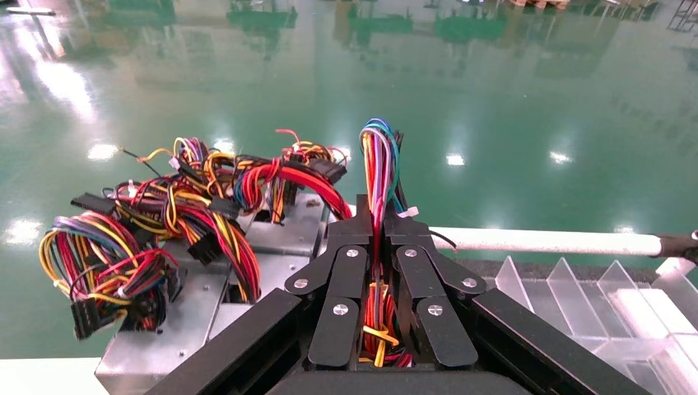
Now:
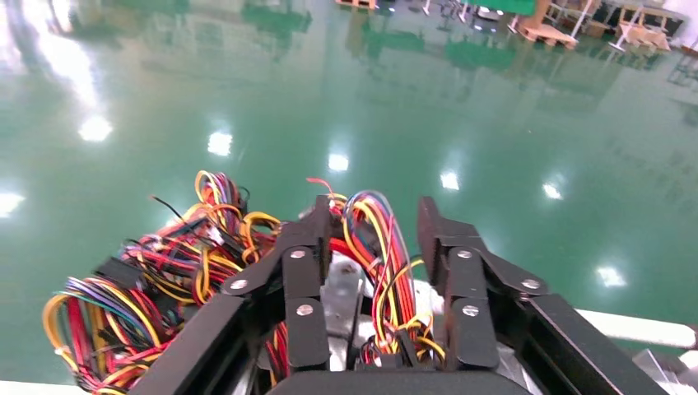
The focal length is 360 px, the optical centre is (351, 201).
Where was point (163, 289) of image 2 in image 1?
[139, 222]
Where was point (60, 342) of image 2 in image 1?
[55, 274]
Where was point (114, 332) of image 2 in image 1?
[97, 255]
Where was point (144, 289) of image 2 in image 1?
[120, 219]
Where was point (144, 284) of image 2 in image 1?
[120, 216]
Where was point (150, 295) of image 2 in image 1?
[127, 226]
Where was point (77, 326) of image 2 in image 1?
[65, 259]
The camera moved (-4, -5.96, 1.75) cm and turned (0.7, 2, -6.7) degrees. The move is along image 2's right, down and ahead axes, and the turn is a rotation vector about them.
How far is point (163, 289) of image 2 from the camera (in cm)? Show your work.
In image 1: (139, 222)
Lens distortion: small
Corrected for the turn = (139, 222) rotated by (-0.7, -2, 6.7) degrees = (120, 201)
Disparity in y = 201 − 289 = -88 px
Pixels from centre = 201 − 201 = 0 px
Depth = (focal length × move down − pixels from centre × move ahead) / disparity = (360 × (-5.96) − 0 × 1.75) / (-88) = (-2145.6 − 0) / (-88) = -2145.6 / (-88) = 24.4 cm
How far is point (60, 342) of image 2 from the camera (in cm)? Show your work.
In image 1: (55, 274)
Lens distortion: small
Corrected for the turn = (55, 274) rotated by (-0.7, -2, 6.7) degrees = (26, 244)
Disparity in y = 244 − 342 = -98 px
Pixels from centre = 244 − 201 = 43 px
Depth = (focal length × move down − pixels from centre × move ahead) / disparity = (360 × (-5.96) − 43 × 1.75) / (-98) = (-2145.6 − 75.25) / (-98) = -2220.85 / (-98) = 22.7 cm
